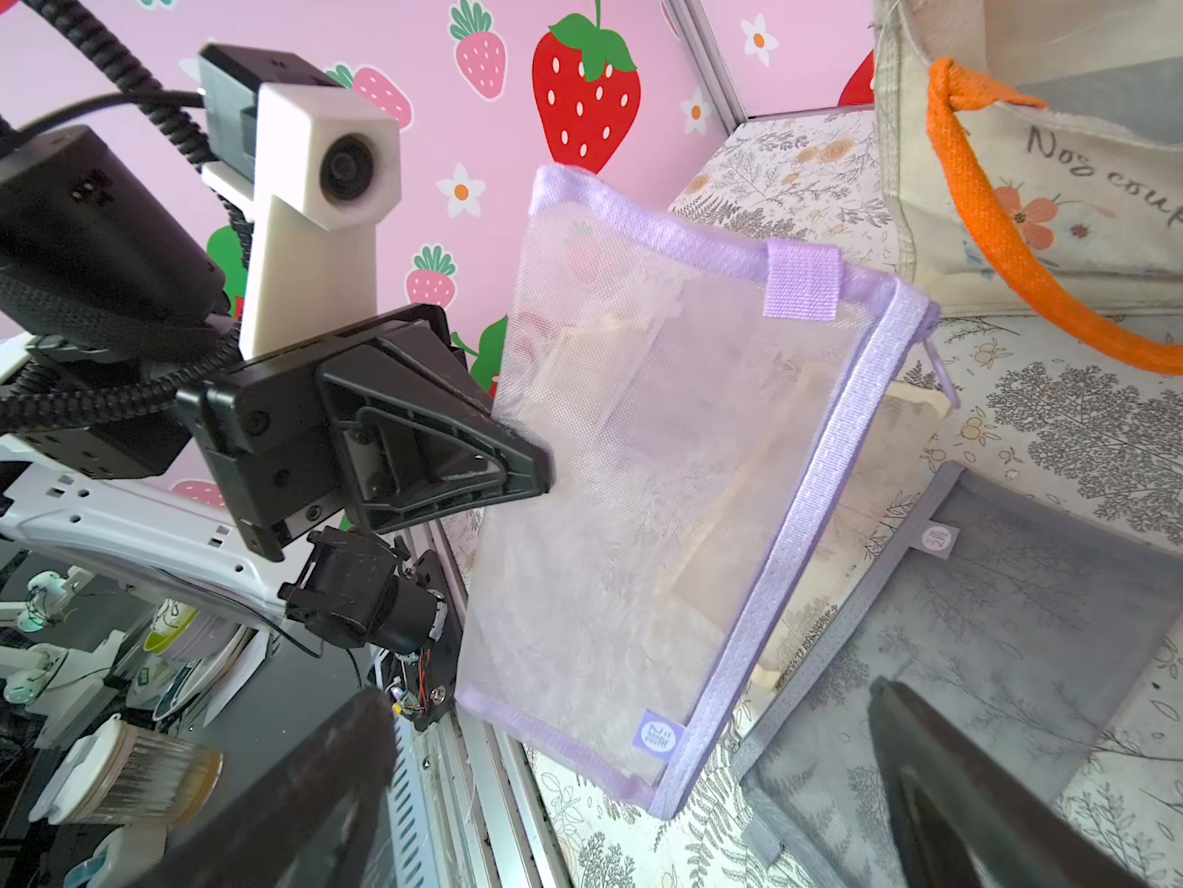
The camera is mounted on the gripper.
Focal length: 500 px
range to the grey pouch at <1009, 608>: 27 cm
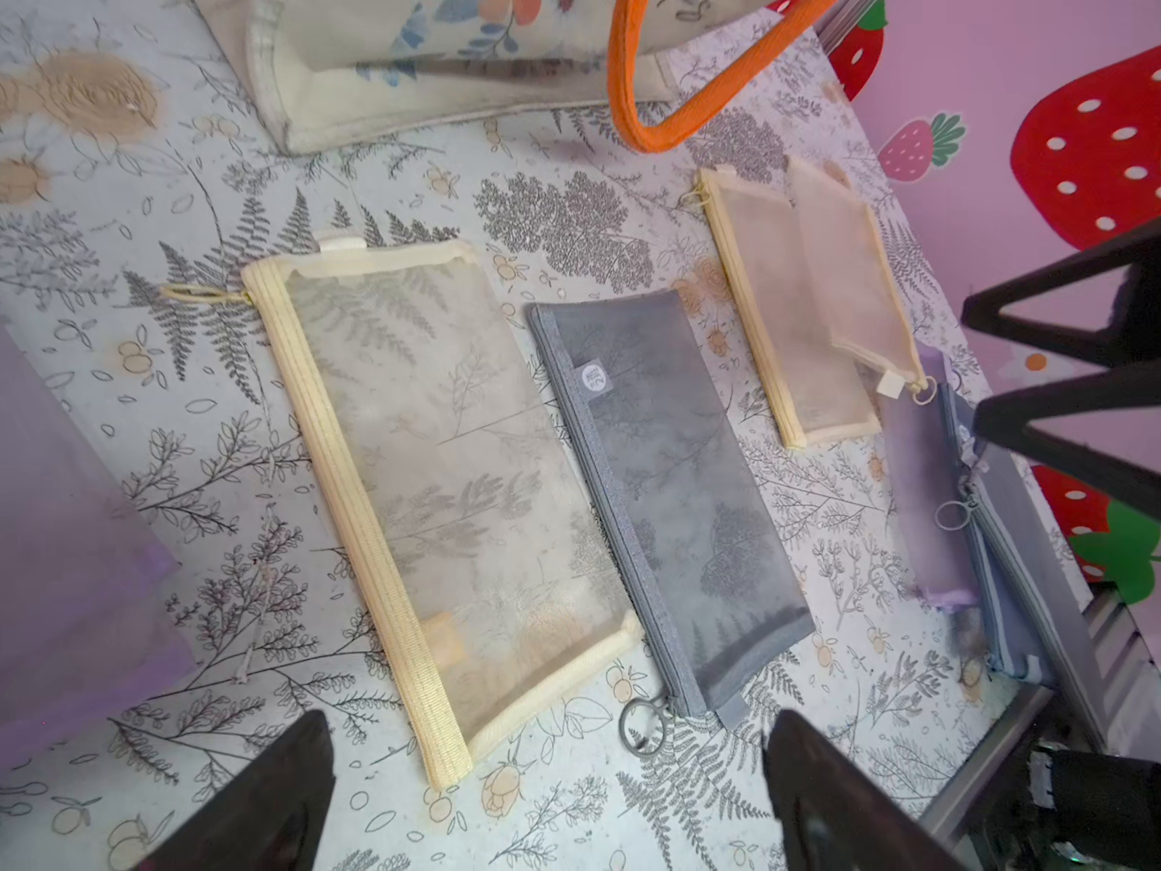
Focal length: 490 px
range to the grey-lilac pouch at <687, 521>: 30 cm
